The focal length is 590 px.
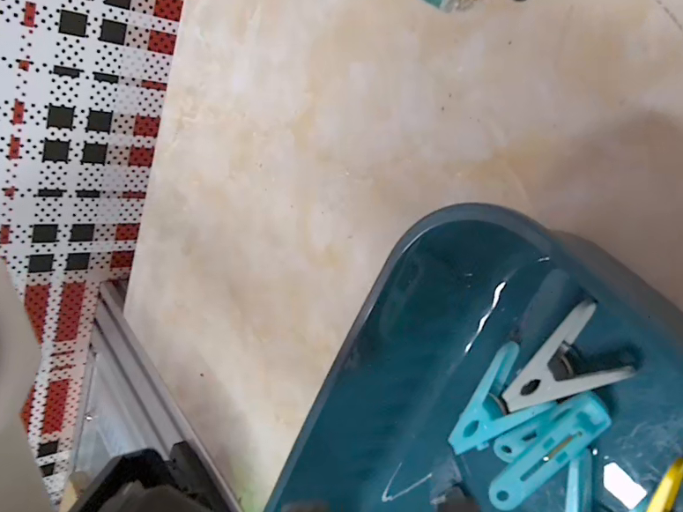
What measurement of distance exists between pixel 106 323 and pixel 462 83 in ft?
1.54

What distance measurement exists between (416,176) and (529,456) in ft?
0.45

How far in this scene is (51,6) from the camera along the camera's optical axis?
0.48 metres

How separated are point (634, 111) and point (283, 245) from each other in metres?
0.23

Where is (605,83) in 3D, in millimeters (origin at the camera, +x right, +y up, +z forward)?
(106, 64, 227)

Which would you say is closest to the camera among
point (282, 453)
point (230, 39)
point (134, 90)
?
point (282, 453)

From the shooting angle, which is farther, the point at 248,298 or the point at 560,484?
the point at 248,298

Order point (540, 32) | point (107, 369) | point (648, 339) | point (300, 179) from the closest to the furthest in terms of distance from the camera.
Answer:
1. point (648, 339)
2. point (540, 32)
3. point (300, 179)
4. point (107, 369)

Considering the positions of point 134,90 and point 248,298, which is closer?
point 248,298

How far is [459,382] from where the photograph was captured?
28.5 cm

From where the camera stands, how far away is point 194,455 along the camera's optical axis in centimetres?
48.3

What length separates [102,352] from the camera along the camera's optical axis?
0.62 metres

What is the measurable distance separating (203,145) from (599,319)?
0.33 m

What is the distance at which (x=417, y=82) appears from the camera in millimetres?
299

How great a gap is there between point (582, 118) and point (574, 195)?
0.03 meters

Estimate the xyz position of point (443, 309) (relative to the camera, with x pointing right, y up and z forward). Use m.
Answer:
(0.047, -0.022, 0.264)

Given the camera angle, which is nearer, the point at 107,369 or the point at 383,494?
the point at 383,494

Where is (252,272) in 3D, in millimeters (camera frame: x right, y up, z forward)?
(-60, -9, 420)

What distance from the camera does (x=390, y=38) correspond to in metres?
0.31

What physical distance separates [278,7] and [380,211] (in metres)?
0.16

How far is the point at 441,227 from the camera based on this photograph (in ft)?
0.70

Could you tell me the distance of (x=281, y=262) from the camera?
39.3 centimetres

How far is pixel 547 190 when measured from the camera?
248mm
